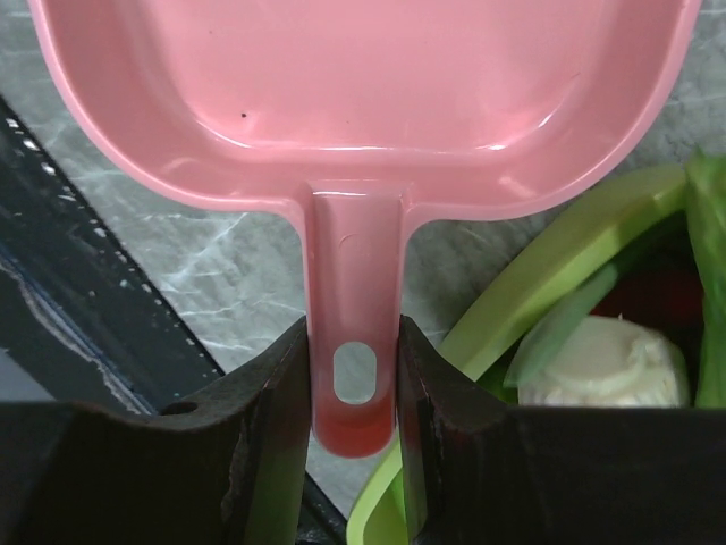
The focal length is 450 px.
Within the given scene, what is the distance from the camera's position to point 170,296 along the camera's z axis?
257 millimetres

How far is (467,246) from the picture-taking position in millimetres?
230

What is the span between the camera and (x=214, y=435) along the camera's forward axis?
5.5 cm

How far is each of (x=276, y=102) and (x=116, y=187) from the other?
0.501 ft

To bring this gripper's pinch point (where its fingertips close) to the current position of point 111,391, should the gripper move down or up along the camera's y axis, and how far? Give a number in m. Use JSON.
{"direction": "down", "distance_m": 0.060}

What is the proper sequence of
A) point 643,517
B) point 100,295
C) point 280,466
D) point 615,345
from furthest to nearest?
point 100,295 > point 615,345 > point 280,466 > point 643,517

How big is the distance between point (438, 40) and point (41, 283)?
0.262 metres

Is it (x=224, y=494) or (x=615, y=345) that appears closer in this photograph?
(x=224, y=494)

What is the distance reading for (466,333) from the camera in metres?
0.204

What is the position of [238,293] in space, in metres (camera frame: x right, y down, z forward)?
(-0.075, 0.013, 0.253)

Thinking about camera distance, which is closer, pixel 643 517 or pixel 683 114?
pixel 643 517

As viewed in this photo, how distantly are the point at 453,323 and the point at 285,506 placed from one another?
6.73 inches

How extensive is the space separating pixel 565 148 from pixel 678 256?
7.9cm

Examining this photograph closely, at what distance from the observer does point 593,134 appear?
106 mm

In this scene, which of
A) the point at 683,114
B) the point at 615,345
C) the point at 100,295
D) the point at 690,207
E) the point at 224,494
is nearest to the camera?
the point at 224,494

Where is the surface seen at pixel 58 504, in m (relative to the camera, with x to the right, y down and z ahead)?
(-0.024, 0.018, 0.033)

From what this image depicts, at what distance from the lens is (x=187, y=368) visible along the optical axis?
28.0cm

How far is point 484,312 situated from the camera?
0.654ft

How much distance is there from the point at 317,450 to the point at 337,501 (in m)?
0.056

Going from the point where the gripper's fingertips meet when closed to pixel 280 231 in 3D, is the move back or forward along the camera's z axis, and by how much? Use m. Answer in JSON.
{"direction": "forward", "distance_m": 0.084}

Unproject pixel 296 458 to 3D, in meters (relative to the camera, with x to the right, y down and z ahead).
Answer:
(-0.018, 0.046, 0.109)

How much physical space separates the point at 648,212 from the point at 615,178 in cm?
8.0

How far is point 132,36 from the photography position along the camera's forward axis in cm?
11.1

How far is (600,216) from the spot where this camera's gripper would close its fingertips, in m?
0.092

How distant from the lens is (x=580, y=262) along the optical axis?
14.4 cm

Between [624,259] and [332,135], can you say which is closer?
[332,135]

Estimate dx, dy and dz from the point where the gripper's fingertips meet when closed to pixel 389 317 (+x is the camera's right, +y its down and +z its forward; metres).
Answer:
(0.010, -0.006, -0.029)
